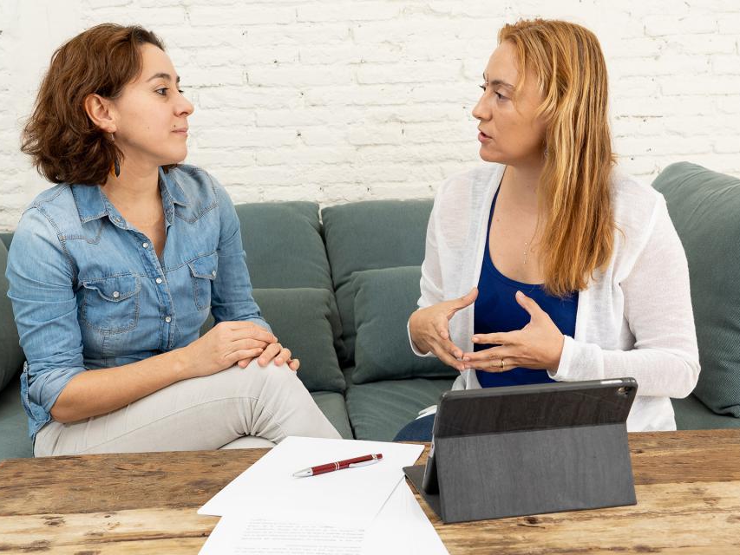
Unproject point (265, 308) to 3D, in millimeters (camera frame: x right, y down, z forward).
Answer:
(-301, 89, 2287)

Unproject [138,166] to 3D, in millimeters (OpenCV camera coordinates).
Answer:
(-506, -243, 1724)

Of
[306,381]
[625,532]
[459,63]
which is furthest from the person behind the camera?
[459,63]

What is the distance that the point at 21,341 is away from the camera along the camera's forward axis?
156 centimetres

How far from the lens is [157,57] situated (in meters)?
1.70

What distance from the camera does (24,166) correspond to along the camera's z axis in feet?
8.96

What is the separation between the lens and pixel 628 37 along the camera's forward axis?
2.79 meters

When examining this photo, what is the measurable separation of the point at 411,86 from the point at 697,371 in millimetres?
1588

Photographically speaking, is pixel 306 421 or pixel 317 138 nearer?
pixel 306 421

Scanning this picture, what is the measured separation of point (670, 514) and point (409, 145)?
1964mm

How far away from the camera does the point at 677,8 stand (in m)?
2.77

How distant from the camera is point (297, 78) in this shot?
2.74 metres

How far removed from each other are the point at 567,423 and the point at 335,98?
76.3 inches

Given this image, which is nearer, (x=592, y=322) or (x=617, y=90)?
(x=592, y=322)

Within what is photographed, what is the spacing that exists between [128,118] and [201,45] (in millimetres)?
1122

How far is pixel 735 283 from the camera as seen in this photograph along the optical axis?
1.90 m

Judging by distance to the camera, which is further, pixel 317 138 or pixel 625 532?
pixel 317 138

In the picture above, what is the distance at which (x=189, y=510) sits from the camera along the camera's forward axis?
103 cm

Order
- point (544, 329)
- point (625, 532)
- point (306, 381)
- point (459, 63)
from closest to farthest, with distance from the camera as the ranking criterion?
point (625, 532) < point (544, 329) < point (306, 381) < point (459, 63)

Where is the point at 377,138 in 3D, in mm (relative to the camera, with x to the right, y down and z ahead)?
(27, -492, 2795)

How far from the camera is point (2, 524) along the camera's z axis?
1.01m

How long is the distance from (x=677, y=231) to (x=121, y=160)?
4.77 feet

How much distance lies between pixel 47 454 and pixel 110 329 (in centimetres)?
28
